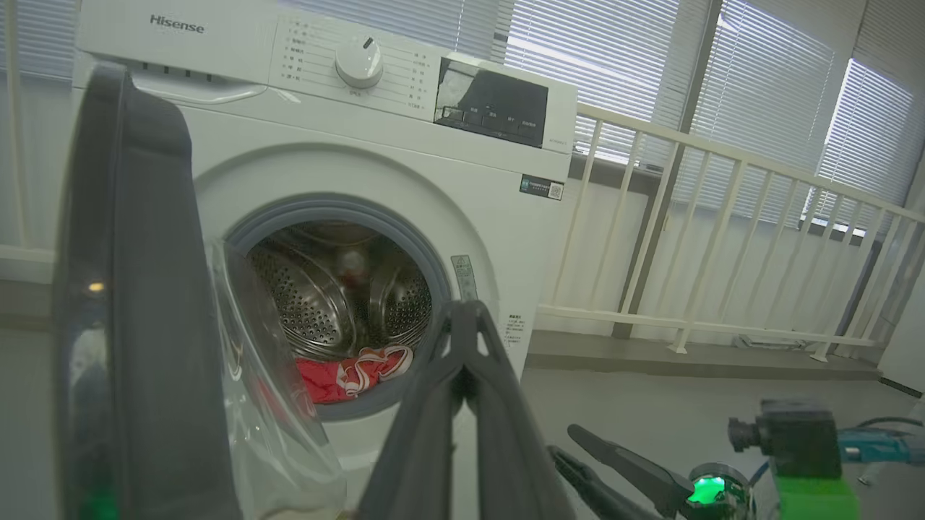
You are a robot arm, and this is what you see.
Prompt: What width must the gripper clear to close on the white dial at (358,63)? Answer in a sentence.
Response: Side to side, the width of the white dial at (358,63) is about 5.6cm.

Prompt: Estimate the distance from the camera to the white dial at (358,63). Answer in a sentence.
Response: Looking through the camera, the white dial at (358,63) is about 39.6cm away.

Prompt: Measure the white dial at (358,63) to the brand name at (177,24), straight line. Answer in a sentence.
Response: A straight line from the white dial at (358,63) to the brand name at (177,24) would be 19.3cm long.

